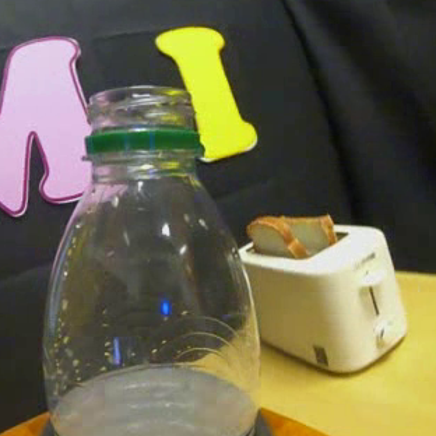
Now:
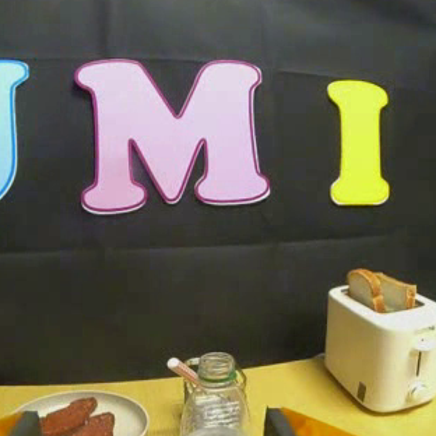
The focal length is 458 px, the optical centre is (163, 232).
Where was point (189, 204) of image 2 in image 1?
[39, 211]
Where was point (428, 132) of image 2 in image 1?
[274, 61]
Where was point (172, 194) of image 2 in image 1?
[16, 205]
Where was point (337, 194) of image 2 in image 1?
[201, 151]
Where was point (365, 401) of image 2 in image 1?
[330, 364]
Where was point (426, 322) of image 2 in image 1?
[363, 251]
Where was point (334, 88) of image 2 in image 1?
[163, 41]
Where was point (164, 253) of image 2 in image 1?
[29, 277]
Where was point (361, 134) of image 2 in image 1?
[206, 81]
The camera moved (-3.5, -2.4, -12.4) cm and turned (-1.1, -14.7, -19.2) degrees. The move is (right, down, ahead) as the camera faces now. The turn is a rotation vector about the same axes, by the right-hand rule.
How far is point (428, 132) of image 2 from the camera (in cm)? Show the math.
Same point in image 1: (274, 61)
Lens distortion: too large to triangulate
Depth ≈ 94.1 cm
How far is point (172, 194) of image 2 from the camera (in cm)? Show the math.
Same point in image 1: (16, 205)
Lens distortion: too large to triangulate
Depth ≈ 78.7 cm
